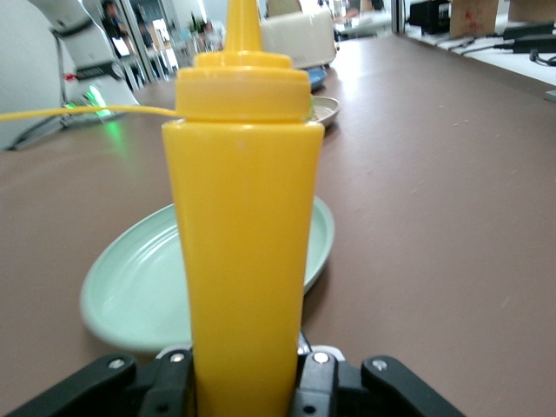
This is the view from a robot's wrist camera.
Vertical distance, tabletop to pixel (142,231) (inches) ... 0.8
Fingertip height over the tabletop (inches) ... 1.8
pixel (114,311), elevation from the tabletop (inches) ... 0.6
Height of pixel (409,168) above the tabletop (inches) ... 0.0
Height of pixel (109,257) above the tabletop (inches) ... 0.9
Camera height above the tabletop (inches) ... 6.9
